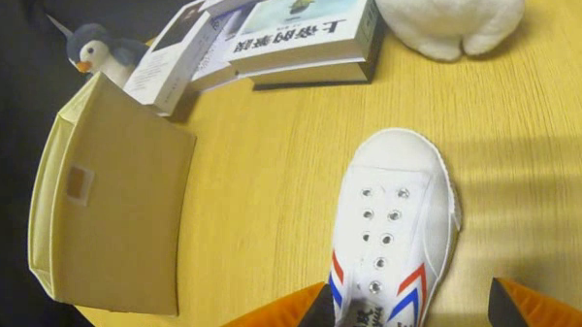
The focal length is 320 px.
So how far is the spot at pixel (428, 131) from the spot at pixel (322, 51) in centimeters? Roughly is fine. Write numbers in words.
Thirteen centimetres

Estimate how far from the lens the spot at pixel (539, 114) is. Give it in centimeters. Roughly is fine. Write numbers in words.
Twenty-one centimetres

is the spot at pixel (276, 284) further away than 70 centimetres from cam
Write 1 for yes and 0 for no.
0

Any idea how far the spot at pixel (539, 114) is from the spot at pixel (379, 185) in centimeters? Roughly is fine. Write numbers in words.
Sixteen centimetres

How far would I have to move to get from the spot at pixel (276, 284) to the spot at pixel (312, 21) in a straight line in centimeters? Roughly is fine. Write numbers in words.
Thirty centimetres

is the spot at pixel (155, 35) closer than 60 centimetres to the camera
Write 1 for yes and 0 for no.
0

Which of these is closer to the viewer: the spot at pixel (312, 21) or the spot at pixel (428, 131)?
The spot at pixel (428, 131)

